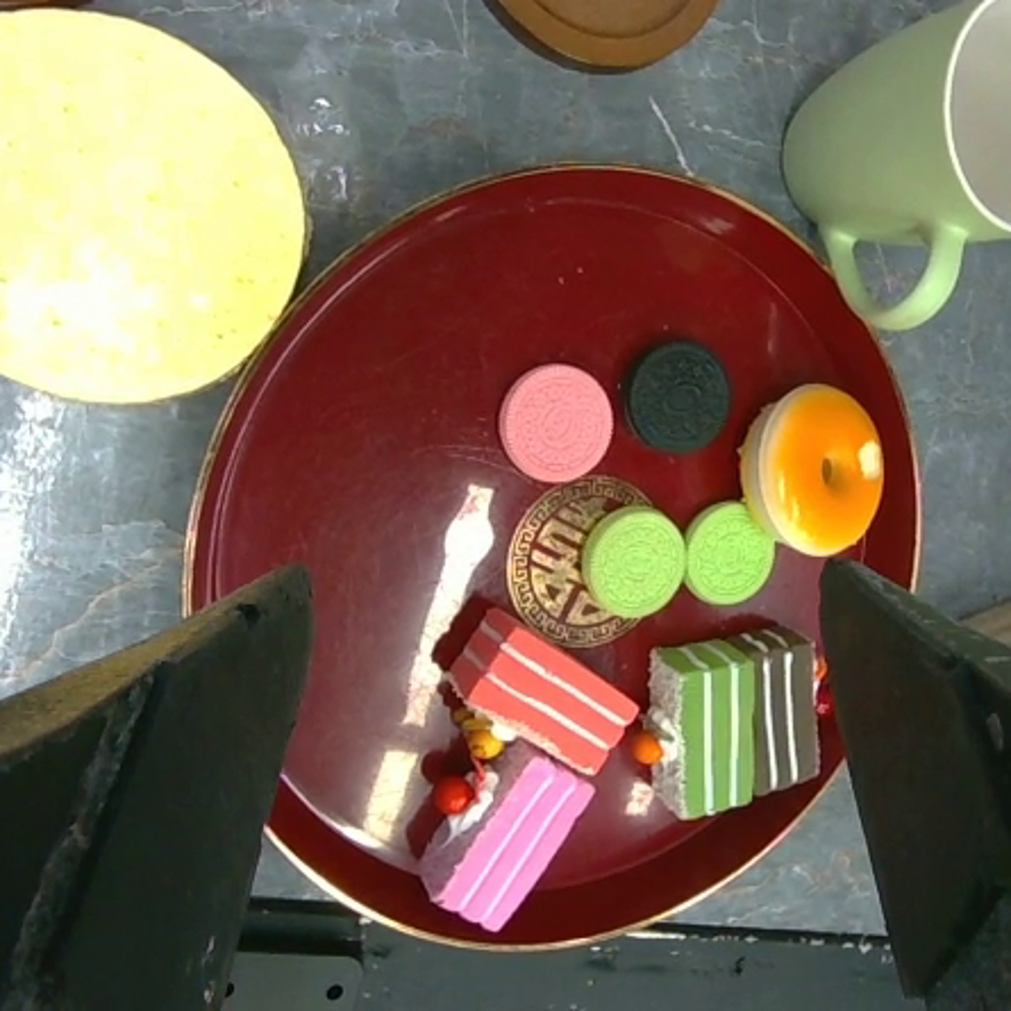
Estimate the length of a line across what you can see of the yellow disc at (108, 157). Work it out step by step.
Actual size ≈ 10.4 cm
Opposite edges: (1, 374), (169, 37)
Apparent size = sqrt((169 - 1)^2 + (374 - 37)^2) = 377 px
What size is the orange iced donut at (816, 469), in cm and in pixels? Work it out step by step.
Actual size ≈ 6.9 cm
Opposite edges: (812, 385), (812, 555)
Apparent size = 555 - 385 = 170 px
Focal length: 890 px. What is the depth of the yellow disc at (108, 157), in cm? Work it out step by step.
Distance from the camera = focal length * actual size / apparent size = 890 * 10.4 / 377 = 24.6 cm
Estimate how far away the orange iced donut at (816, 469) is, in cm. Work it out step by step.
Distance from the camera = focal length * actual size / apparent size = 890 * 6.9 / 170 = 36.1 cm
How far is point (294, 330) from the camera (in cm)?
28.9
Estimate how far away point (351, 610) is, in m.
0.324
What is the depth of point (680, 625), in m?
0.379
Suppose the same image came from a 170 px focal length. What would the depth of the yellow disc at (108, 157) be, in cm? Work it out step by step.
Distance from the camera = focal length * actual size / apparent size = 170 * 10.4 / 377 = 4.7 cm
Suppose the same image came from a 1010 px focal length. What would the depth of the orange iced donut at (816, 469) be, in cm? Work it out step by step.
Distance from the camera = focal length * actual size / apparent size = 1010 * 6.9 / 170 = 41.0 cm
